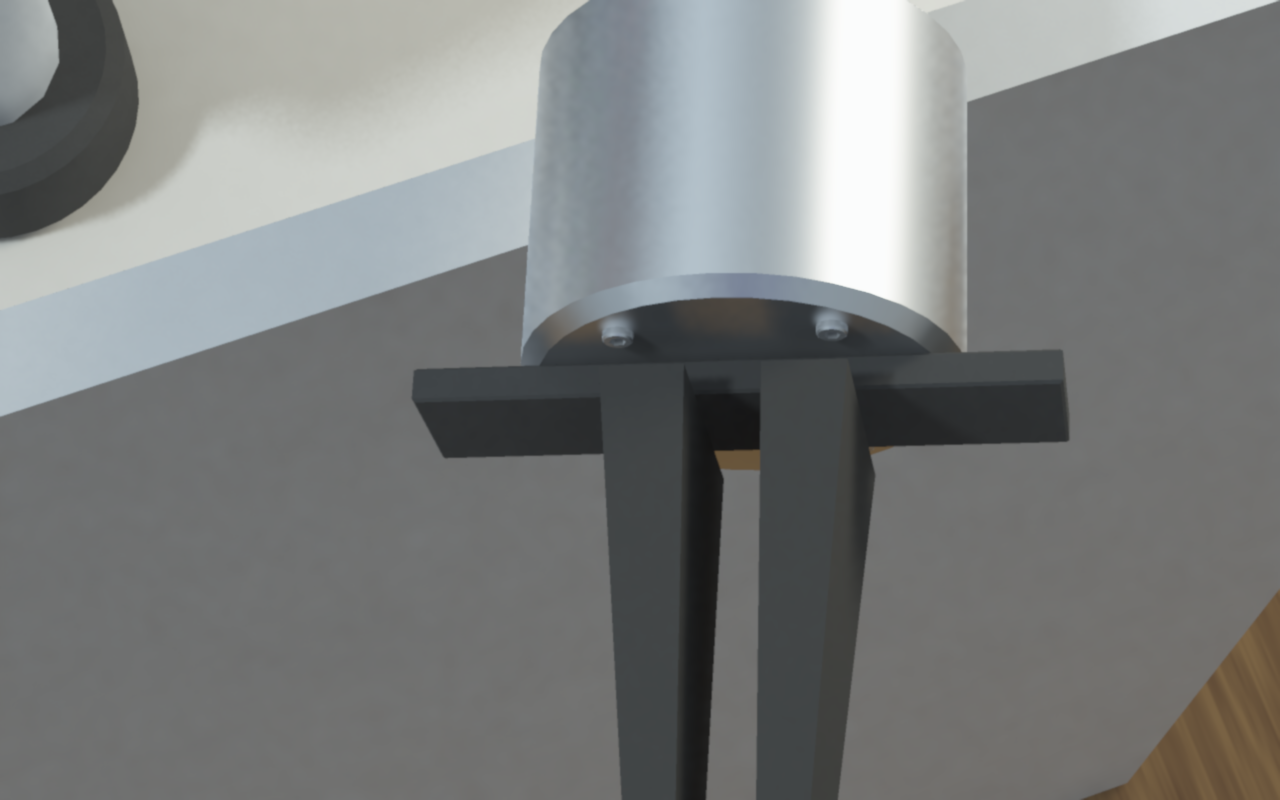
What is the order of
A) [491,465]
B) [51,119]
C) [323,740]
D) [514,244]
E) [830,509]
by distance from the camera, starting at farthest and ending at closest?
[323,740] > [51,119] > [491,465] > [514,244] > [830,509]

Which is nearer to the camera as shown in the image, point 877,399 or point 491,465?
point 877,399

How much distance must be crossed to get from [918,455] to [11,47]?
0.847 feet

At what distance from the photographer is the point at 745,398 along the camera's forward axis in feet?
1.695

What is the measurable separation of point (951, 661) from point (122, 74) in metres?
0.438

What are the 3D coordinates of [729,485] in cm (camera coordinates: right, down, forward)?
(2.2, 2.1, 81.0)

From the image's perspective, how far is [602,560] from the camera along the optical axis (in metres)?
0.834

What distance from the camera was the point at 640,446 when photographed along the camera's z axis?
50.3 cm

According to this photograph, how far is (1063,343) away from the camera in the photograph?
2.611 ft

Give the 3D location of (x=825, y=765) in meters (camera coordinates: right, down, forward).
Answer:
(0.029, 0.056, 0.496)

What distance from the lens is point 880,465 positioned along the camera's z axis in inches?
33.18

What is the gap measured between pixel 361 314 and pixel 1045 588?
0.494m

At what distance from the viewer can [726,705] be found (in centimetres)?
105.6

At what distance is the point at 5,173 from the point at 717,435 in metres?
0.303

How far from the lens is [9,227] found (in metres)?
0.799

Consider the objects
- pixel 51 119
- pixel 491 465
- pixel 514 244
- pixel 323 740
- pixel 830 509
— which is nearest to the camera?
pixel 830 509

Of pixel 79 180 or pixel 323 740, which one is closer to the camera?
pixel 79 180

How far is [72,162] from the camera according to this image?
0.784 m

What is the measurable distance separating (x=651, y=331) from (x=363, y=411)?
163mm

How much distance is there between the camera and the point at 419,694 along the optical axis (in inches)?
35.36

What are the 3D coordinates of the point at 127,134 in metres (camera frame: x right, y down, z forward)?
(-0.128, -0.066, 0.808)

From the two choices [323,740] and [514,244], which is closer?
[514,244]

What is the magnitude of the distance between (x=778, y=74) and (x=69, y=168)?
0.318 metres
